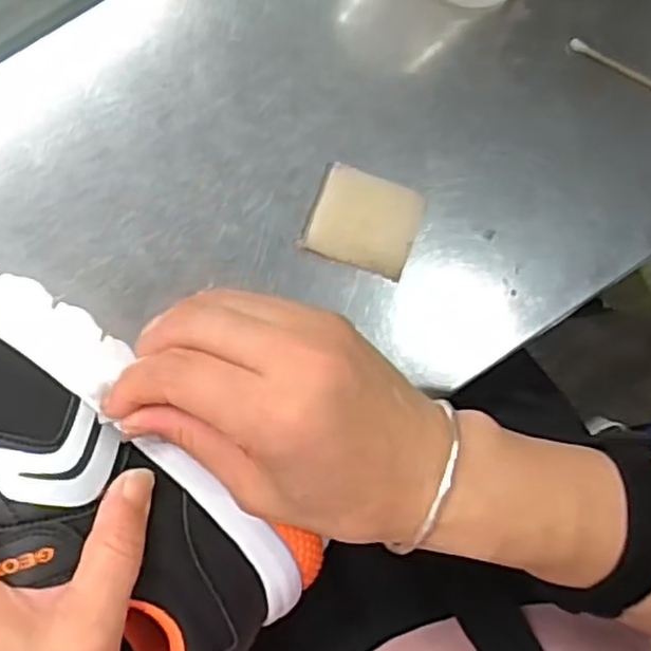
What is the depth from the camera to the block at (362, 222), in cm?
39.1
